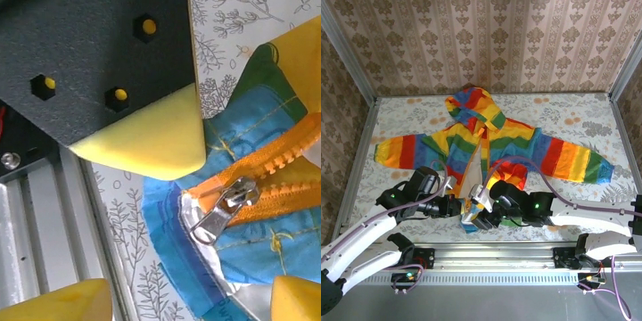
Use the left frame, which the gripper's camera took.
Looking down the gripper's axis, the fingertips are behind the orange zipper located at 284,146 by 3.3 centimetres.
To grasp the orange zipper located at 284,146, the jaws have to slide right.
